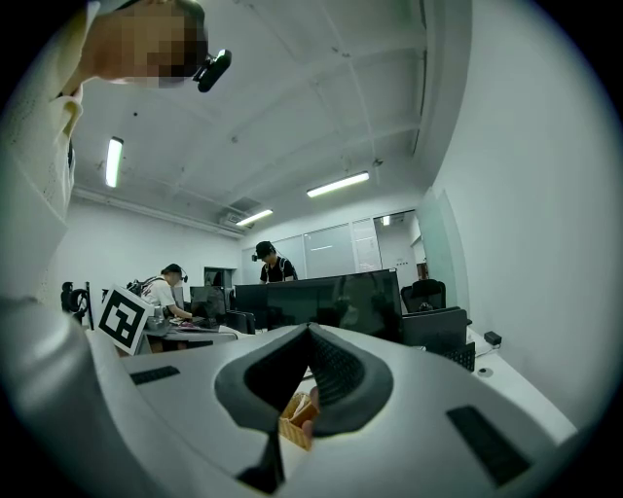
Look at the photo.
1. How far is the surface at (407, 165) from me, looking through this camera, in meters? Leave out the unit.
2.735
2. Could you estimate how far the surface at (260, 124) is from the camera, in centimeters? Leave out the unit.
189.8
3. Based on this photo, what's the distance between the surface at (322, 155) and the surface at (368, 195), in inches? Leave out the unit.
52.1
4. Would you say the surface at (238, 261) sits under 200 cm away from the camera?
No.
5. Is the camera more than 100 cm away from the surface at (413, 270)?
Yes.
